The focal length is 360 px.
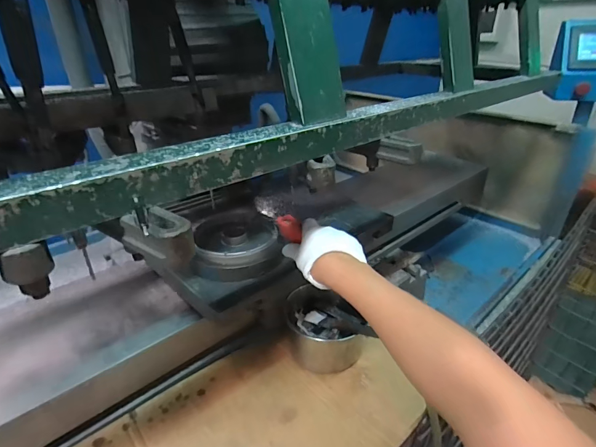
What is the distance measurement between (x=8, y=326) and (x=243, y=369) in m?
0.37

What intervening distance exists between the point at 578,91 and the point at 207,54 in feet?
3.54

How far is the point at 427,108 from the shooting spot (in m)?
0.53

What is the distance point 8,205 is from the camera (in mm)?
233

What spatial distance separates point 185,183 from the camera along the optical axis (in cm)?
30.9

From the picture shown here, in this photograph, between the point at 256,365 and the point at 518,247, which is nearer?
the point at 256,365

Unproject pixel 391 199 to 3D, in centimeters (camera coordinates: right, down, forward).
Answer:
(28.6, -7.4, 109.8)

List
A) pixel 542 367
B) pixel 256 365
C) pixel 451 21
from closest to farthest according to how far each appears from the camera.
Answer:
pixel 451 21 < pixel 256 365 < pixel 542 367

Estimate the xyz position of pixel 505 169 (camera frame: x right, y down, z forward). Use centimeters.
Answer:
(75.0, -19.6, 128.6)

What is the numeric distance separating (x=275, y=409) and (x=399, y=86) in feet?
3.61

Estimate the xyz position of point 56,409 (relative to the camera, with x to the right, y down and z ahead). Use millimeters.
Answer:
(-309, 238, 470)

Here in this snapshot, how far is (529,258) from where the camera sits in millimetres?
1088

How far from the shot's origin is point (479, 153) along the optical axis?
51.16 inches

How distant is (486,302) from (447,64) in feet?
2.10

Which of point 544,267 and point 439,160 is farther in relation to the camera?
point 439,160

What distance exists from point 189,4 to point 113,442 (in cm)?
82.1

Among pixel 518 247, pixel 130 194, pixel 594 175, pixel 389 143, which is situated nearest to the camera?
pixel 130 194

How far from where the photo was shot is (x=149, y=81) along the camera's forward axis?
70.8 centimetres

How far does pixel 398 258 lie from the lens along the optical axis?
0.95m

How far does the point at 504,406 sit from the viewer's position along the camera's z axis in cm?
27.8

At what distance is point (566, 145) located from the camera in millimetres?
1118

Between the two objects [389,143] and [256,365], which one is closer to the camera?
[389,143]

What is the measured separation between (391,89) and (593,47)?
22.64 inches
